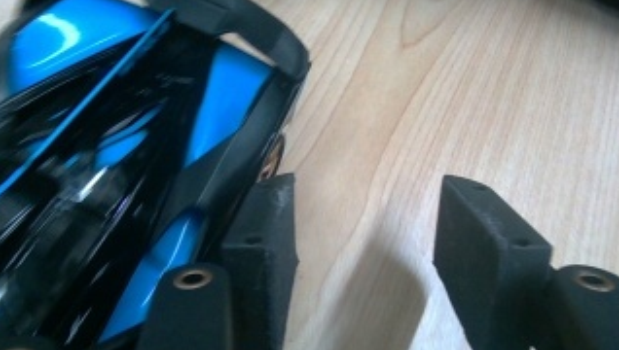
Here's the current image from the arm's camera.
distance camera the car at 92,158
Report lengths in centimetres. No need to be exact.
~9 centimeters
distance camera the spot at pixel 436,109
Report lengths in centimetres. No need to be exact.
~14 centimeters
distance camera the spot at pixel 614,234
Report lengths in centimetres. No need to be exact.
~13 centimeters
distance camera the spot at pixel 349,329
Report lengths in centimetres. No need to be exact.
~11 centimeters
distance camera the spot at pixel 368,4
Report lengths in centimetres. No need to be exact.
~16 centimeters
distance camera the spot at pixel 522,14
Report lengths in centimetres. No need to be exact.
~17 centimeters
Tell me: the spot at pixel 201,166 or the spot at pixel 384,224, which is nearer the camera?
the spot at pixel 201,166
